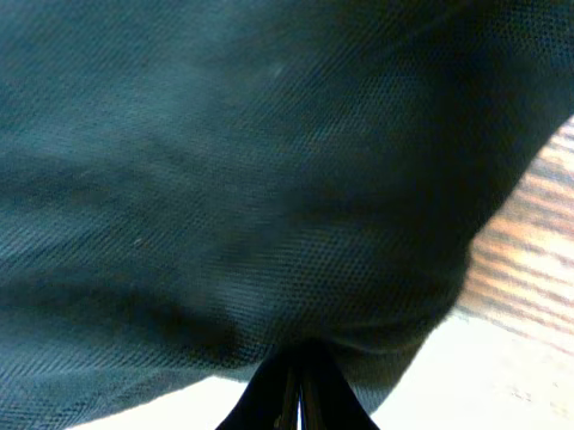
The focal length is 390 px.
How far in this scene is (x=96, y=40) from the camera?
0.094 m

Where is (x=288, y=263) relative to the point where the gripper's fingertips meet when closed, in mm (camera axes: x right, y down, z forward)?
(-2, -23, -2)

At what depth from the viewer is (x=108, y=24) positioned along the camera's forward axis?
92 millimetres

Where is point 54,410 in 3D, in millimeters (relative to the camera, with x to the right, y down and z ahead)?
(-71, 60, 120)

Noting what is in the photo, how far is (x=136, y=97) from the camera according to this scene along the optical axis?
0.096m

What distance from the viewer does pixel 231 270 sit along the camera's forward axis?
0.324ft

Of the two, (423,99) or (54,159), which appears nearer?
(423,99)

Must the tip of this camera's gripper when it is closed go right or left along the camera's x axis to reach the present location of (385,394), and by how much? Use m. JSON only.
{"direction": "right", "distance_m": 0.026}

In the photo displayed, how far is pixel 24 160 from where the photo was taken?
10.7cm

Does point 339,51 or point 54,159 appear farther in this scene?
point 54,159

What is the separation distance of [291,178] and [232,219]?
1.9cm

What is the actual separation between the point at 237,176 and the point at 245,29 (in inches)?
1.30

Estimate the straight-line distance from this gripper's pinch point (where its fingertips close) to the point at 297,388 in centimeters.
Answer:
2.2

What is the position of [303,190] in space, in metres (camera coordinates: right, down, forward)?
(0.004, -0.006, 0.092)

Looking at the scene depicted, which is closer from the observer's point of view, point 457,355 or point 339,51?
point 339,51

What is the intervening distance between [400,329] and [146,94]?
0.278ft

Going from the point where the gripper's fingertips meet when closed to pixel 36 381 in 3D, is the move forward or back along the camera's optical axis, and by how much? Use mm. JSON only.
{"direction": "forward", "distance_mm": 19}

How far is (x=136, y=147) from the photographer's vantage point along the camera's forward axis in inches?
3.96

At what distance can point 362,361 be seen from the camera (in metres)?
0.099

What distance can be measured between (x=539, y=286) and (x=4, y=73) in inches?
5.58

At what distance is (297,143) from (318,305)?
38 millimetres

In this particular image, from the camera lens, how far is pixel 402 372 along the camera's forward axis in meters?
0.106

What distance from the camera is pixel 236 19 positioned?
0.268ft

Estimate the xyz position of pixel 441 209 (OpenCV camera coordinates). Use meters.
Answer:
(0.035, -0.001, 0.086)

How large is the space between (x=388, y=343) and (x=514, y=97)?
6.3 cm
